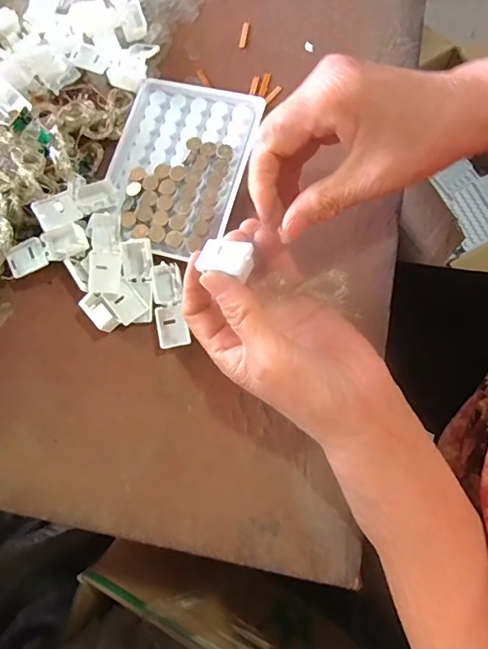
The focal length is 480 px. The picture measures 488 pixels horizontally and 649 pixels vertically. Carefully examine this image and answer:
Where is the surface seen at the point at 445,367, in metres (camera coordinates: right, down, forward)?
(0.230, 0.049, 0.551)

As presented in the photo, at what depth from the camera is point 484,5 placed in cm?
119.0

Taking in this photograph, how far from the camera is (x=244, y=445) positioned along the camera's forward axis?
29.1 cm

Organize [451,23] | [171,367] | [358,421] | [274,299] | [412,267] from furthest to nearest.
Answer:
[451,23]
[412,267]
[171,367]
[274,299]
[358,421]

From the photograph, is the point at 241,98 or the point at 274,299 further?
the point at 241,98

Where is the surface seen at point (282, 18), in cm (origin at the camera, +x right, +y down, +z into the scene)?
(2.9, -23.0, 36.1)

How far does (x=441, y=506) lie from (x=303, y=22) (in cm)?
34.3

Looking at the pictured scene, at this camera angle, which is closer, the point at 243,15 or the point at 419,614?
the point at 419,614

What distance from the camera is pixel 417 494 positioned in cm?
24.6

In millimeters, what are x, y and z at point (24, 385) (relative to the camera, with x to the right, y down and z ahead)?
(-147, 41, 315)

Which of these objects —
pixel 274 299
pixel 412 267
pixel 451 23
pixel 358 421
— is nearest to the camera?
pixel 358 421

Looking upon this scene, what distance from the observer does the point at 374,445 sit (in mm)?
243

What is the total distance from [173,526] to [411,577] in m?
0.135

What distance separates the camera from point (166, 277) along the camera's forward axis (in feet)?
1.054

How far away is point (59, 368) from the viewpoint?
31.6 centimetres

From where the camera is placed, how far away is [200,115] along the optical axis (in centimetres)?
34.4

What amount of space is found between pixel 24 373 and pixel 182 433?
0.382 feet

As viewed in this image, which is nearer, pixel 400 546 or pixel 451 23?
pixel 400 546

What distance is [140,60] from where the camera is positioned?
1.142 ft

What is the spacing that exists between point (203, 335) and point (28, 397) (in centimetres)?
13.1

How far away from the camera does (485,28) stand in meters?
1.172

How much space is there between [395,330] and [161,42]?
38.0 cm

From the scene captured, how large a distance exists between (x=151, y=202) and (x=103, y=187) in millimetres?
37
